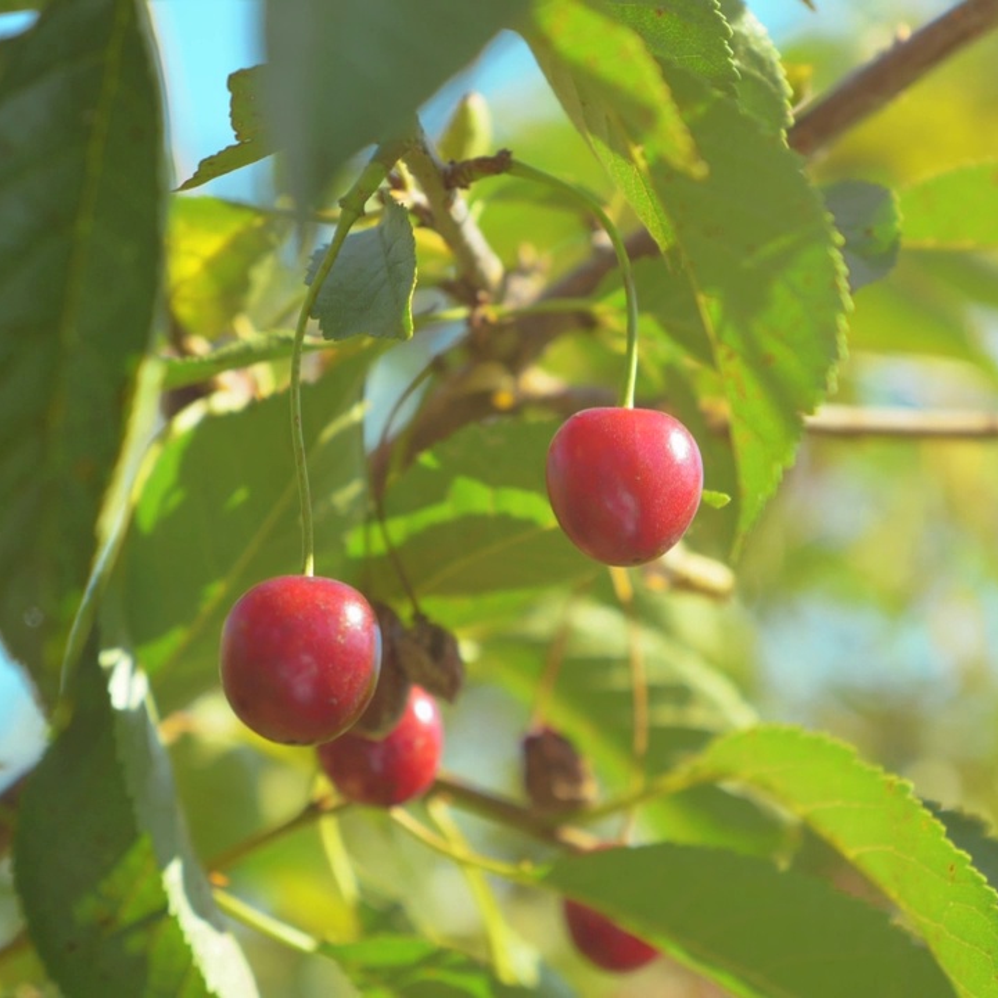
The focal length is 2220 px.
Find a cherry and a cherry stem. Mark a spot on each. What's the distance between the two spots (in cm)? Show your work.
Cherry: pixel (300, 657), depth: about 23.6 cm
Cherry stem: pixel (304, 320), depth: about 23.7 cm
Gap in the image plane: about 3.6 cm
Depth gap = 23.7 - 23.6 = 0.1 cm
Distance = sqrt(gap in the image plane^2 + depth gap^2) = sqrt(3.6^2 + 0.1^2) = 3.6 cm
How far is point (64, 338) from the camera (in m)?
0.184
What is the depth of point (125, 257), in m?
0.184
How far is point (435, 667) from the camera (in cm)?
27.9
